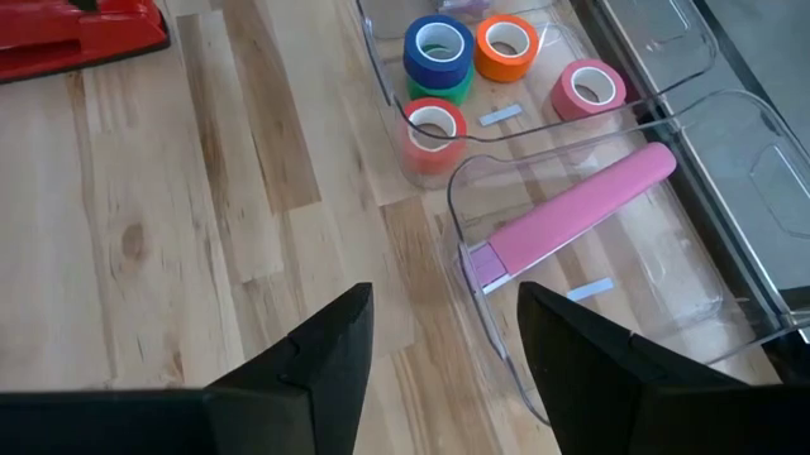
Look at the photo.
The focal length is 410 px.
Question: Which has fewer pixel columns between it and the image's right edge: the blue roll at pixel 437,70 or the red stapler?
Answer: The blue roll

Question: Which direction, right or left, is a sideways-moving arm going if it passes over the blue roll at pixel 437,70 before the red stapler?
Answer: Left

